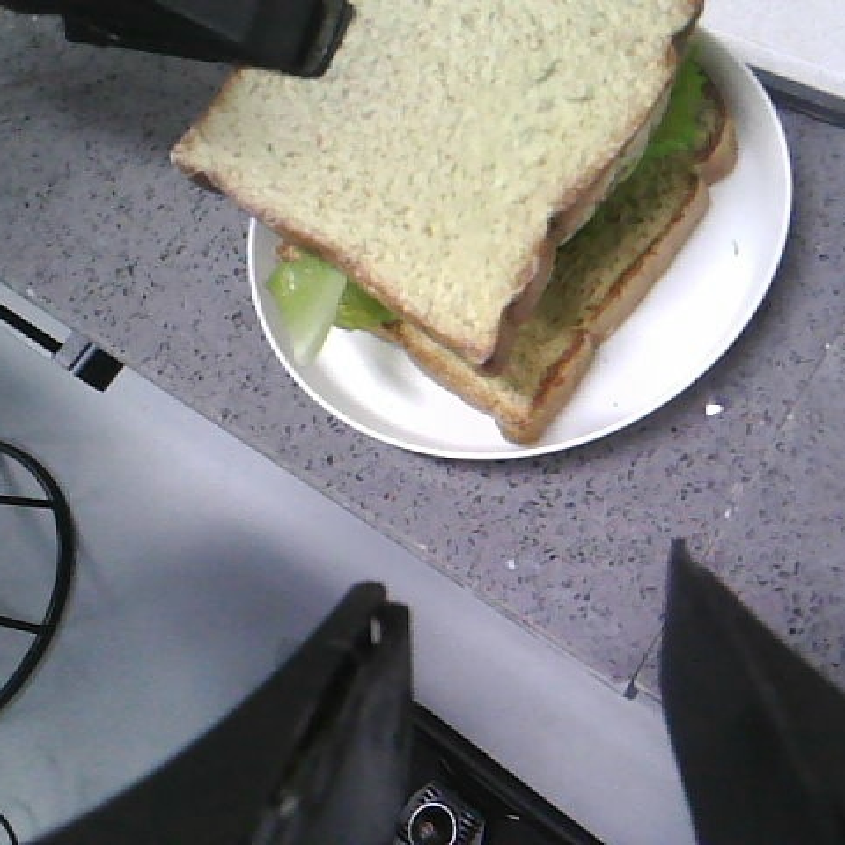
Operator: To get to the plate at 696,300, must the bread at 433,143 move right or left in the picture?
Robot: Right
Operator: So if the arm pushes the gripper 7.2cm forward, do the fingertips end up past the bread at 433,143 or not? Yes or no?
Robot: No
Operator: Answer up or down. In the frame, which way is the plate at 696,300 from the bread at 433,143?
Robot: Down
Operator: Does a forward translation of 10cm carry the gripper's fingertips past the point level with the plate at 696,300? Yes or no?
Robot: No
